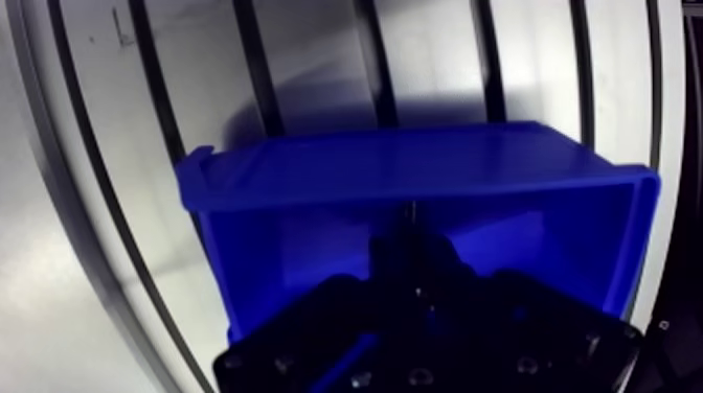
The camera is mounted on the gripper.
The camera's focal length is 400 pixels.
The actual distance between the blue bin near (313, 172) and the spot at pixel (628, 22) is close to 17 cm.
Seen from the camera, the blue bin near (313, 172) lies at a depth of 13 cm.
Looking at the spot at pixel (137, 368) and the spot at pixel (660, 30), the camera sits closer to the spot at pixel (660, 30).
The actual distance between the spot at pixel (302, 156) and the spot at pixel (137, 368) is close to 19 cm.
